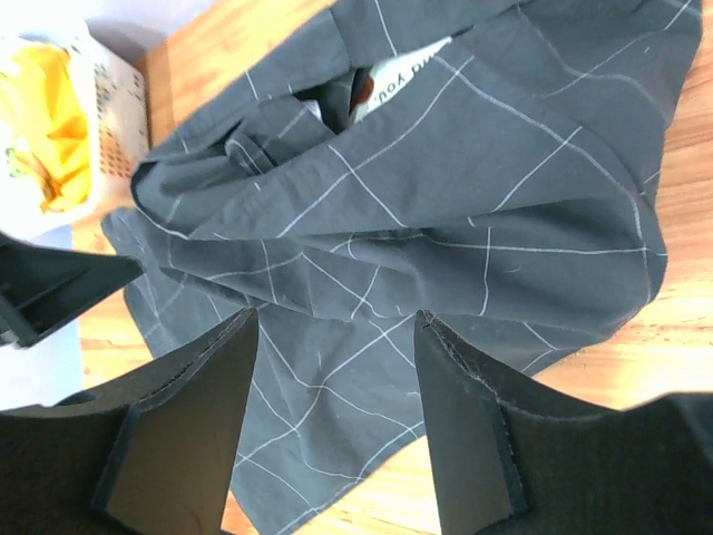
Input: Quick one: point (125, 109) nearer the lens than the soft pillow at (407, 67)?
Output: nope
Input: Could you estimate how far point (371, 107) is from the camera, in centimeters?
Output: 32.0
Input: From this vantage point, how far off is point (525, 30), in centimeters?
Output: 28.6
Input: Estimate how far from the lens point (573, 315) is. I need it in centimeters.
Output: 24.7
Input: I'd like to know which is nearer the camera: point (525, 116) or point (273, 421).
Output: point (525, 116)
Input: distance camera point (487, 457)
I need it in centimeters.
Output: 6.9
